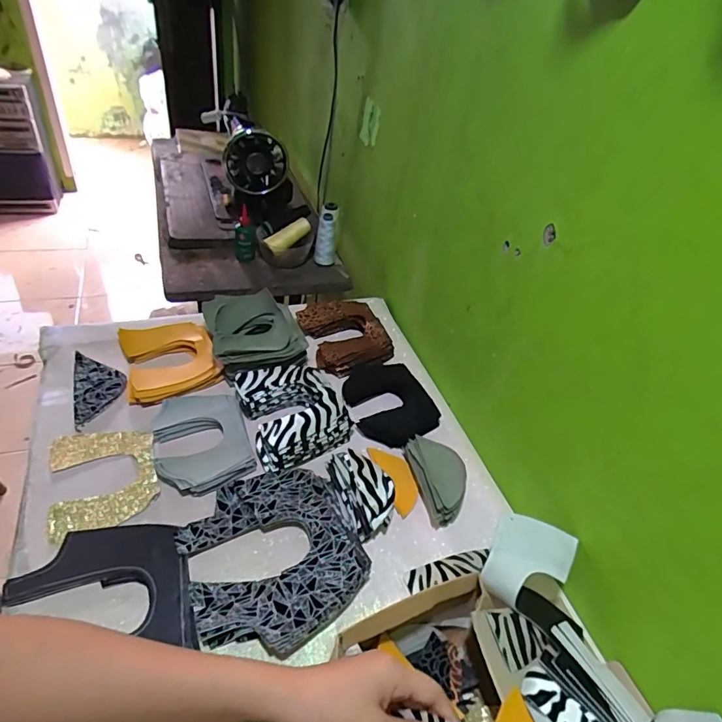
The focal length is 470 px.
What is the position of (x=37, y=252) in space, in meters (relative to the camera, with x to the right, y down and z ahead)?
(-1.405, -0.469, 2.048)

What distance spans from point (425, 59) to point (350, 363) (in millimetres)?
495

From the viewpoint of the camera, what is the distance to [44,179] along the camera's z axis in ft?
7.436

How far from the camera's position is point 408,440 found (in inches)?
26.78

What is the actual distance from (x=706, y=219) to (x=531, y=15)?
307 millimetres

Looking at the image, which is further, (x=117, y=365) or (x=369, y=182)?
(x=369, y=182)

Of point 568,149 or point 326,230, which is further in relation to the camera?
point 326,230

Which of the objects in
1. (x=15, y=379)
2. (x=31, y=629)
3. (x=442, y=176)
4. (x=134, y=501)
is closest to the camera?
(x=31, y=629)

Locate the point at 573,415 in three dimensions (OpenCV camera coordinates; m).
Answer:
(0.239, 0.061, 0.532)

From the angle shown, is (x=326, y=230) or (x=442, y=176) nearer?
(x=442, y=176)

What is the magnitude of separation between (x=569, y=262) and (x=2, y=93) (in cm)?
258.4

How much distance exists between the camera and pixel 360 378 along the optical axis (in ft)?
2.605

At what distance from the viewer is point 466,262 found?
2.284 ft

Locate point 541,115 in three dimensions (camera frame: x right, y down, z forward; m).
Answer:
(0.199, -0.270, 0.520)

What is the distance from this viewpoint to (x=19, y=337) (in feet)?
5.697

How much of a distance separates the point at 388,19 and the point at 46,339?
0.786m

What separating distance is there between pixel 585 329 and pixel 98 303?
203.8 cm

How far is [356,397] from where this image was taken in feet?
2.523

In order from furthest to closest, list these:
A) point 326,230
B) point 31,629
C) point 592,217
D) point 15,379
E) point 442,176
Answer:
point 15,379, point 326,230, point 442,176, point 592,217, point 31,629

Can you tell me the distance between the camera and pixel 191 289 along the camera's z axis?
3.069 feet

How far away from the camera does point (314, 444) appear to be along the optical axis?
2.137 feet

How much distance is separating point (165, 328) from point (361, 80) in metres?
0.625

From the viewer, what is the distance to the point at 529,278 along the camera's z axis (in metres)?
0.572
